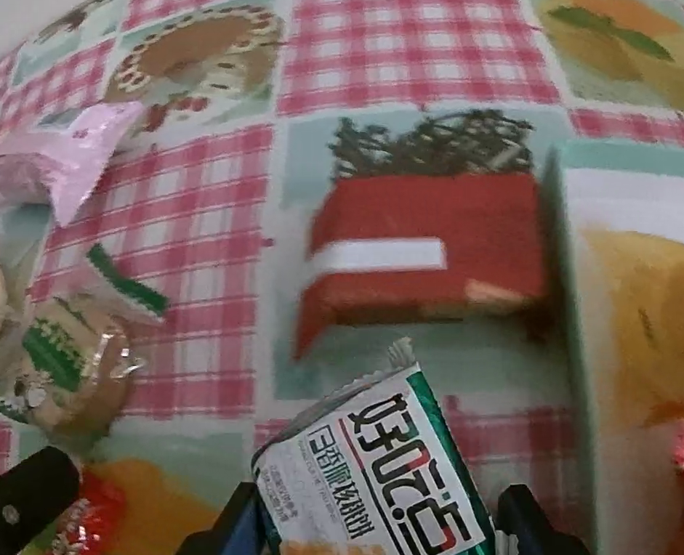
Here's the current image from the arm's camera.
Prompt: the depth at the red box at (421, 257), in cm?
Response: Approximately 11.5 cm.

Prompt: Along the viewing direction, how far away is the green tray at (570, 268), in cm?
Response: Approximately 10.1 cm.

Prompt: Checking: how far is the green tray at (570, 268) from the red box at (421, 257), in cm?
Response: Approximately 3.8 cm.

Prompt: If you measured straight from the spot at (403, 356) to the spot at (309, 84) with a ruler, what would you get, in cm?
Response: Approximately 13.4 cm.

